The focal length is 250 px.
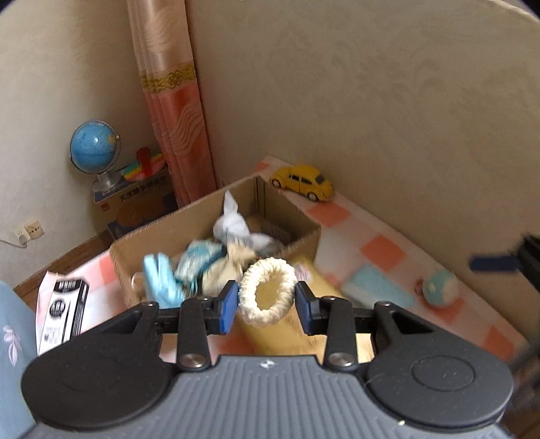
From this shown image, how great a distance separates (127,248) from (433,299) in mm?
384

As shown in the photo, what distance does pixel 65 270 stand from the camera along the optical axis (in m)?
1.014

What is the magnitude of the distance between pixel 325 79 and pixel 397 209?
232 mm

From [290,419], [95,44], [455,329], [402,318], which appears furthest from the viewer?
[95,44]

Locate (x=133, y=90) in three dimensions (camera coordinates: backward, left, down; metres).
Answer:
(-0.861, 0.577, -0.591)

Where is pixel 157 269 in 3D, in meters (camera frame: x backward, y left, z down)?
(-0.272, 0.127, 0.049)

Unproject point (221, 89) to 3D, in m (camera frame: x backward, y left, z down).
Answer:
(-0.601, 0.122, -0.373)

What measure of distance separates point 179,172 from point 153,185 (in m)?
0.196

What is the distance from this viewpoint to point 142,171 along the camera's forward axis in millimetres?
914

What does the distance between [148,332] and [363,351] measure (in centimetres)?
17.3

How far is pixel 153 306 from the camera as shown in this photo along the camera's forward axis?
0.301 feet

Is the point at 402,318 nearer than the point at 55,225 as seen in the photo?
Yes

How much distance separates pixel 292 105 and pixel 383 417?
477 millimetres

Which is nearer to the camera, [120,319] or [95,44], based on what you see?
[120,319]

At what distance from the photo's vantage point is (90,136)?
0.707m

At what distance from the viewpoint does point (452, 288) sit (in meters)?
0.230

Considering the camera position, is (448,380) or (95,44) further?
(95,44)

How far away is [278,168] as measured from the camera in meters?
0.519

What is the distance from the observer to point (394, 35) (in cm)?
21.1

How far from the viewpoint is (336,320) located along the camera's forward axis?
0.082 meters

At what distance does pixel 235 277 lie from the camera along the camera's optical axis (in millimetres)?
257

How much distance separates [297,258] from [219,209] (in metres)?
0.143

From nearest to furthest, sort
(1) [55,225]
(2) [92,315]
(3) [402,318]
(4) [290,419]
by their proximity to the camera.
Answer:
(4) [290,419] < (3) [402,318] < (2) [92,315] < (1) [55,225]
